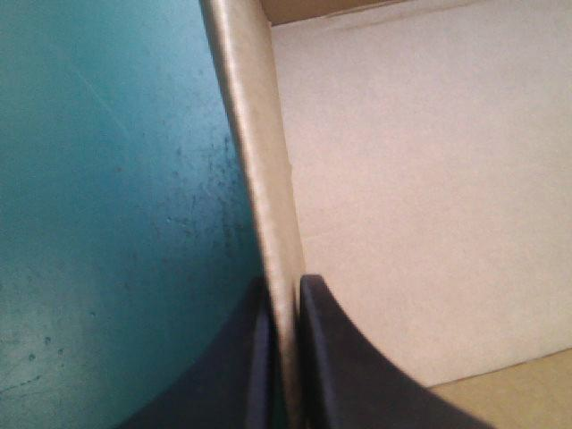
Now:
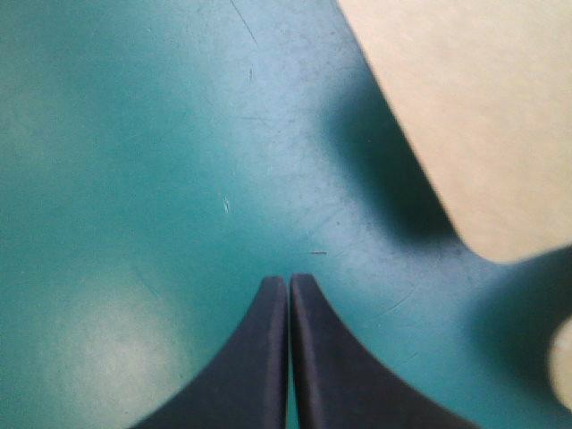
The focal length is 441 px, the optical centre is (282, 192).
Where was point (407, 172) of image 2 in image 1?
out of view
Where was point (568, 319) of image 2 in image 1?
out of view
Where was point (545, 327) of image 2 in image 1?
out of view
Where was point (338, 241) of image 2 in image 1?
out of view
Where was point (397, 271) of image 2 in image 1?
out of view
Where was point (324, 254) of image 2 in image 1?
out of view
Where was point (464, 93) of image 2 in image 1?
out of view
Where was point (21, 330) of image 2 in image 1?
out of view
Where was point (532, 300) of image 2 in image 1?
out of view
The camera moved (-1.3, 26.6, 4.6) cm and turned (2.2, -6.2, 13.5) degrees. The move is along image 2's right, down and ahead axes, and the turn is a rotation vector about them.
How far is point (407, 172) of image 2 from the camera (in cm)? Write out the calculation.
Match in image 1: out of view, so can't triangulate
Depth ≈ 22.1 cm
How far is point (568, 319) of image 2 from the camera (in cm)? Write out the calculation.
Match in image 1: out of view, so can't triangulate
Depth ≈ 21.0 cm
